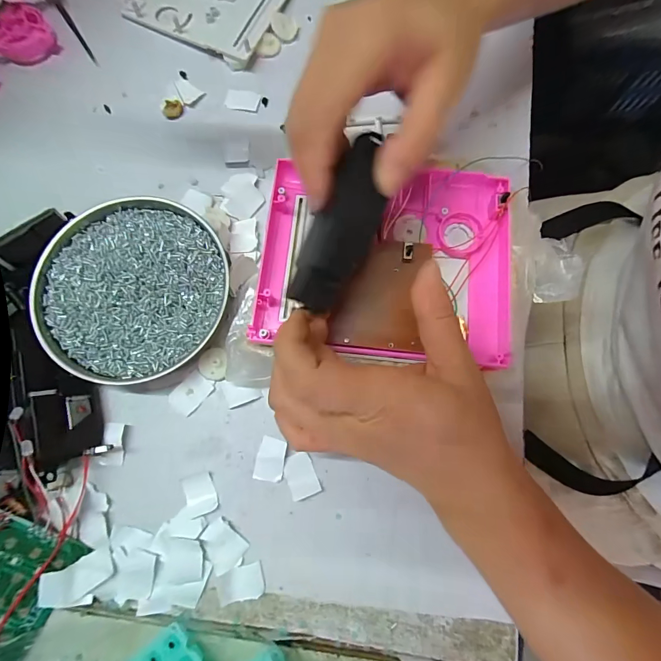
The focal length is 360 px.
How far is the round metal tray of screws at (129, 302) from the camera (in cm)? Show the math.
Endpoints: (28, 291), (229, 291)
Actual size ≈ 14.8 cm
Size in pixels = 229 - 28 = 201 px
Distance from the camera = focal length · actual size / size in pixels = 360 · 14.8 / 201 = 26.5 cm
